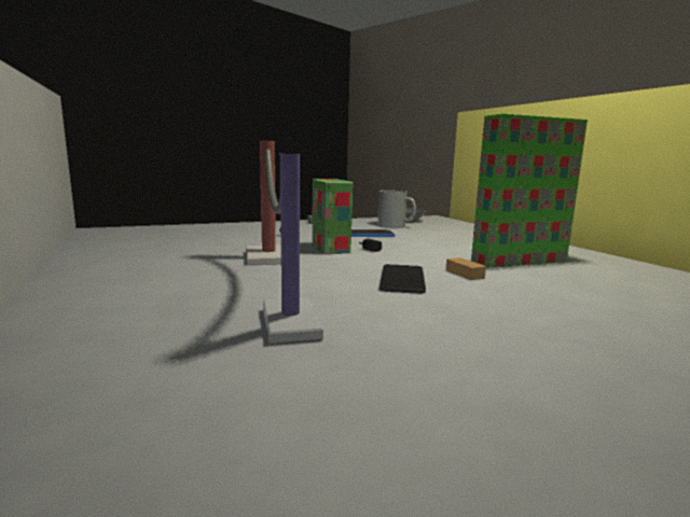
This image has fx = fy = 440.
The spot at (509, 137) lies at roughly 81.7 centimeters from the camera.
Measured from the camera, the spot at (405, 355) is 47.4 centimeters away.
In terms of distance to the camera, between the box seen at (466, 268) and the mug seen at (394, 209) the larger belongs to the mug.
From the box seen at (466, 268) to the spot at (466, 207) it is 85.5 centimeters.
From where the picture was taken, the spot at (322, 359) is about 46.2 centimeters away.
